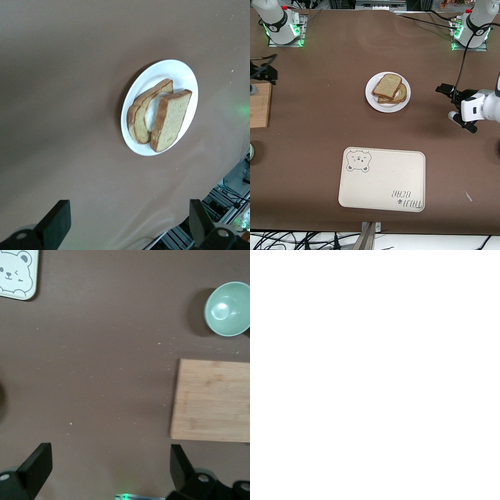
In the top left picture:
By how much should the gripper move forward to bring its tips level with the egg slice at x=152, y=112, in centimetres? Looks like 28cm.
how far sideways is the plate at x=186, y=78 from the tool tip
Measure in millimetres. Maybe 109mm to the right.
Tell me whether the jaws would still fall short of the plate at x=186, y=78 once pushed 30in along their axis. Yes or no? No
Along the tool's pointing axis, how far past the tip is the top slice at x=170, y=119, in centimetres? 27cm or so.
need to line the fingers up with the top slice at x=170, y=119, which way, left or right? For the top slice at x=170, y=119, it's right.
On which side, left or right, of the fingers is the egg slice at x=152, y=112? Right.
